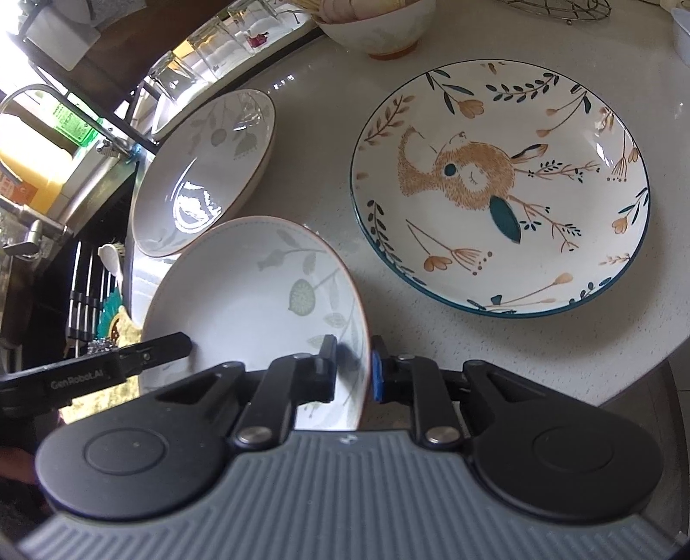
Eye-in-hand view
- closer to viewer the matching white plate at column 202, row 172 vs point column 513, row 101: point column 513, row 101
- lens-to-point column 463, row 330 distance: 162 millimeters
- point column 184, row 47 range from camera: 319 millimeters
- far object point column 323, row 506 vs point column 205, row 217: point column 205, row 217
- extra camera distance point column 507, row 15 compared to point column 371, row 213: 55 millimeters
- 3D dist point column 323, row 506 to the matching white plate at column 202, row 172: 329 millimeters
